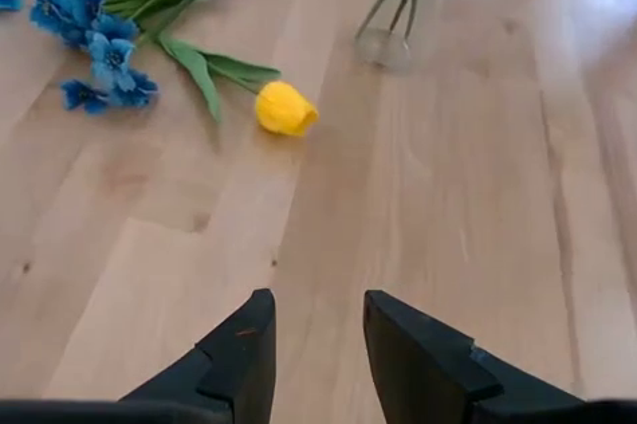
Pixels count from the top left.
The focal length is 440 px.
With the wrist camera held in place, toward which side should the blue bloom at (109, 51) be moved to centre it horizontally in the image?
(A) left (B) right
(B)
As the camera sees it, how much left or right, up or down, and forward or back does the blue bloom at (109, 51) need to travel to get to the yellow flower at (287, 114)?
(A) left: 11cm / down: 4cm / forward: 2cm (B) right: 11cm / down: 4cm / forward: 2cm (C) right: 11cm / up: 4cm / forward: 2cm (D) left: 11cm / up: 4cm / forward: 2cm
(B)
